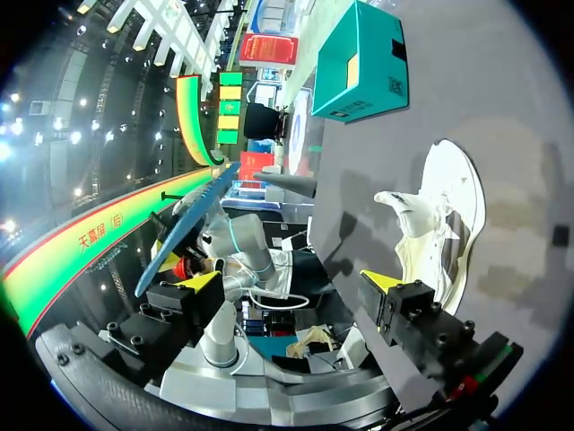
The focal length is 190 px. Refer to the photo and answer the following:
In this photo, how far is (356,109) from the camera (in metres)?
0.466

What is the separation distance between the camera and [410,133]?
338 millimetres

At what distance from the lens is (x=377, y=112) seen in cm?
44.9

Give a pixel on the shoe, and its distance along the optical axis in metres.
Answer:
(439, 225), 0.181 metres

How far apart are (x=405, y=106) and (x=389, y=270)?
39.0cm

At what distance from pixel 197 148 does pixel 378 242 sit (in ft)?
25.798

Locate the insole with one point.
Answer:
[184, 229]

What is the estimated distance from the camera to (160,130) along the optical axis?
5.413m

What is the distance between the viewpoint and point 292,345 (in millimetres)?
1812

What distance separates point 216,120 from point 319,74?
7.600 meters

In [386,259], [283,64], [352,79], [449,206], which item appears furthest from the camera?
[283,64]

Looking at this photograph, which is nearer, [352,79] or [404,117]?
[404,117]

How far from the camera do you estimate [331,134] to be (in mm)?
830

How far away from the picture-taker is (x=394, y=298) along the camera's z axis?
0.067 m

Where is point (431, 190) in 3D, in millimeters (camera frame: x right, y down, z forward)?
(202, -22, 218)

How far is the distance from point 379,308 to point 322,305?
9.832 feet

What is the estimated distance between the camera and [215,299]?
0.095 metres

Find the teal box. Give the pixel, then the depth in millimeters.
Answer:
[363,63], 289 millimeters

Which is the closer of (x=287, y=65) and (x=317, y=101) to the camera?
(x=317, y=101)

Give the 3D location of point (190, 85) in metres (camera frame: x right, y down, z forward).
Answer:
(-3.713, -4.459, 5.274)
